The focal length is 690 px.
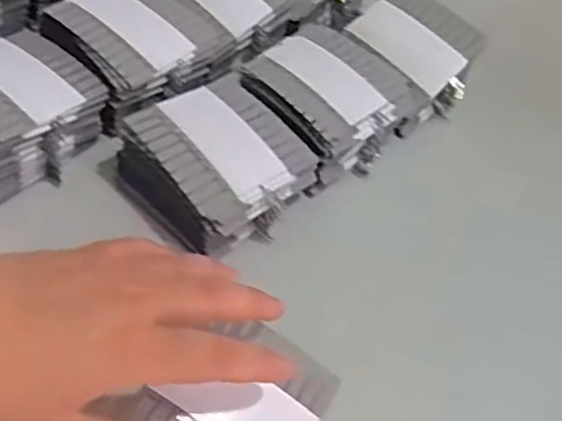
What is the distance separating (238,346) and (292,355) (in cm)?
6.8

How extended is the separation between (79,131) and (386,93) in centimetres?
18.9

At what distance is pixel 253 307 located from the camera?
0.31 m

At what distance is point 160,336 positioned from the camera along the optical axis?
268 millimetres

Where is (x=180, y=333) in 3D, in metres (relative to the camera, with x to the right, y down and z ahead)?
(-0.041, 0.049, 0.276)

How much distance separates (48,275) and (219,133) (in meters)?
0.15

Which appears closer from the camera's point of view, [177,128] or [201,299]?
[201,299]

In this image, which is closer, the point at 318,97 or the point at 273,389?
the point at 273,389

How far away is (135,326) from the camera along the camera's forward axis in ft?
0.88

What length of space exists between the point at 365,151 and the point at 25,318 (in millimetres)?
256

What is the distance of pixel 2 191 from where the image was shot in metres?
0.39

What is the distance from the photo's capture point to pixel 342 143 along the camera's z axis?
413 mm

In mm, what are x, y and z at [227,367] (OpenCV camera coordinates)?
(-22, 63, 277)

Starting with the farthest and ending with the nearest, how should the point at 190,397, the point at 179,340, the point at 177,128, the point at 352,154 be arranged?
1. the point at 352,154
2. the point at 177,128
3. the point at 190,397
4. the point at 179,340

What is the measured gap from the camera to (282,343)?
34.8cm

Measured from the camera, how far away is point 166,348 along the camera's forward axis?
26.5 cm

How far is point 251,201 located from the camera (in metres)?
0.38

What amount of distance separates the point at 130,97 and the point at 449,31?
213mm

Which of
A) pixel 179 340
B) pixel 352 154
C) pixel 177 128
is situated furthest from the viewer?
pixel 352 154

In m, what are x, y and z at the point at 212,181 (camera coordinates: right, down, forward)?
(-0.037, -0.015, 0.372)

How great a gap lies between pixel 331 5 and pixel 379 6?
0.05m

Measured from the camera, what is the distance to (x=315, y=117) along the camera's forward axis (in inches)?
16.22

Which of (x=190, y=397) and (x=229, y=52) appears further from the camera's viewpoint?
(x=229, y=52)
